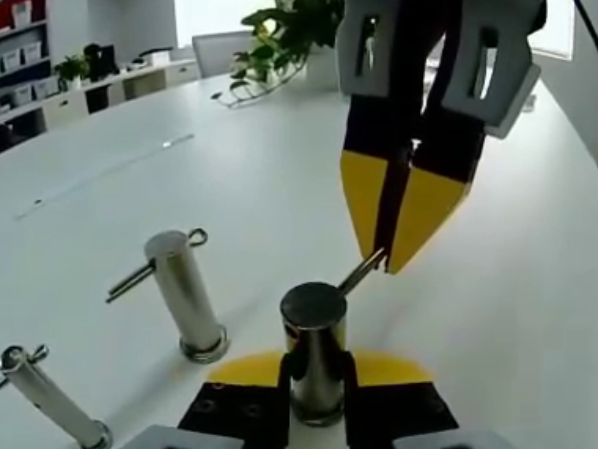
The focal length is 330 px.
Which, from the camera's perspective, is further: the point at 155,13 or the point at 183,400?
the point at 155,13

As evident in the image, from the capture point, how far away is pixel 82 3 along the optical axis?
3582mm

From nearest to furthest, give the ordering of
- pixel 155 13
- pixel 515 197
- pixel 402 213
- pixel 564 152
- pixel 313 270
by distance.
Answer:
pixel 402 213 < pixel 313 270 < pixel 515 197 < pixel 564 152 < pixel 155 13

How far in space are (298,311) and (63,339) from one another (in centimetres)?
16.1

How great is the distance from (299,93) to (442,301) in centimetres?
63.8

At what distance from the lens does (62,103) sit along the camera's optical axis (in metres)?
2.114

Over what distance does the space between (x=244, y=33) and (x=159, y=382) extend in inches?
74.96

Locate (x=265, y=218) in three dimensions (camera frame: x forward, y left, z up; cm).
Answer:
(26.3, 2.7, 0.5)

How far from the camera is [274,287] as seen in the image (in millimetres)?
195

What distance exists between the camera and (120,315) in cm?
17.6

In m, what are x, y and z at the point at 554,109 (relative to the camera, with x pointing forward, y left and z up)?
(0.624, -0.649, 0.282)

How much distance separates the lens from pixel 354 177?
0.409 ft

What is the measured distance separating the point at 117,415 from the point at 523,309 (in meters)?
0.221

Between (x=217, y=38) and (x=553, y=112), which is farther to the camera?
(x=217, y=38)

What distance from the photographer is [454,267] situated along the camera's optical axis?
0.197 m

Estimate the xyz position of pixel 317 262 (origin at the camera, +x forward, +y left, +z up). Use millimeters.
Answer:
(213, -12, -24)

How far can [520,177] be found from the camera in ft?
0.990

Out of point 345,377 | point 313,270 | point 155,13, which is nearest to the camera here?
point 345,377

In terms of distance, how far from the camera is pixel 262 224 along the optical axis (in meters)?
0.255

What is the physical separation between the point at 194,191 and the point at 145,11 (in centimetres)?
535.2

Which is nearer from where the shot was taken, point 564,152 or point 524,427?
point 524,427

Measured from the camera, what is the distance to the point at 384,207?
124 mm

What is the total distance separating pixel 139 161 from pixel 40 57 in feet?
17.333
